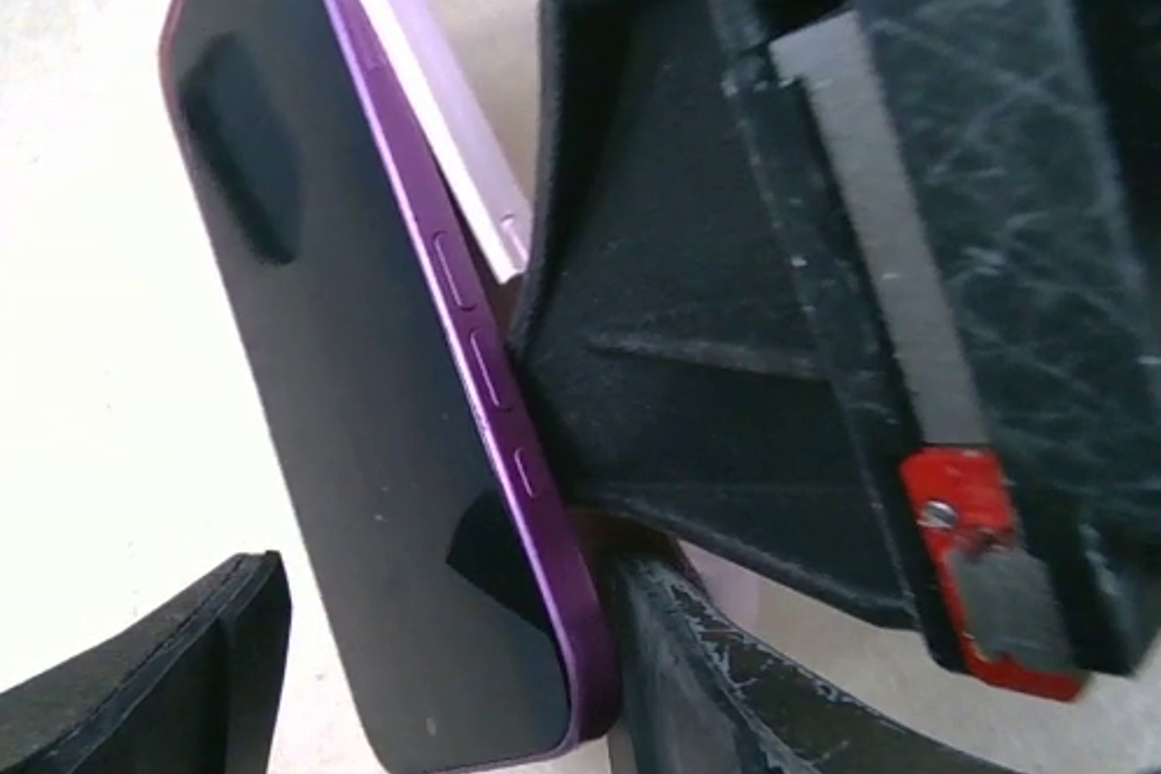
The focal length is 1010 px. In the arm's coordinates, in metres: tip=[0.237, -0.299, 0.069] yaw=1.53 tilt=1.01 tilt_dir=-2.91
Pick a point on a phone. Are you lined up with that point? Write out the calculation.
Phone: pixel (369, 439)
Where the gripper would land if lowered straight down: (445, 570)
Error right in the image ≈ -0.013 m
Error up in the image ≈ 0.019 m
Image right, in the arm's axes = (cos(yaw), sin(yaw)) = (cos(1.53), sin(1.53)) = (0.041, 0.999)
Image up, in the arm's axes = (-sin(yaw), cos(yaw)) = (-0.999, 0.041)
Move = error right * image right + error up * image up = -0.013 * (0.041, 0.999) + 0.019 * (-0.999, 0.041) = (-0.020, -0.012) m
New position = tip + move = (0.237, -0.299) + (-0.020, -0.012) = (0.217, -0.311) m
Distance to move = sqrt((-0.020)^2 + (-0.012)^2) = 0.023 m
Lined up (within 0.02 m)? 0.023 >= 0.02, so no
